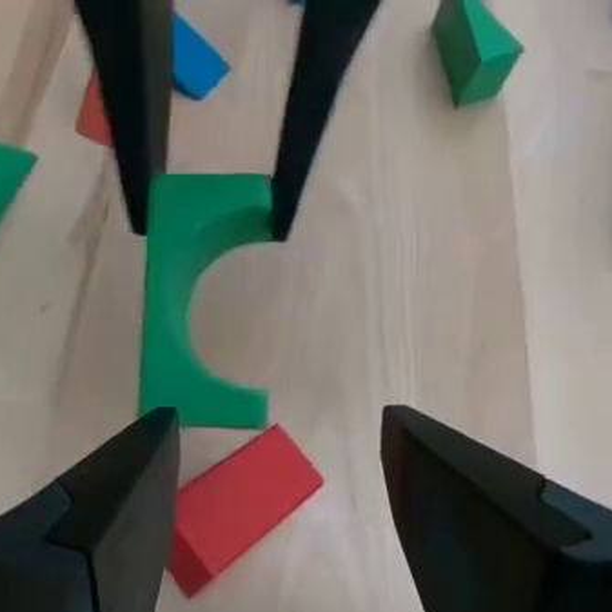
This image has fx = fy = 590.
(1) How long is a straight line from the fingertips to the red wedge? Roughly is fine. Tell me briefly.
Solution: Roughly 97 millimeters.
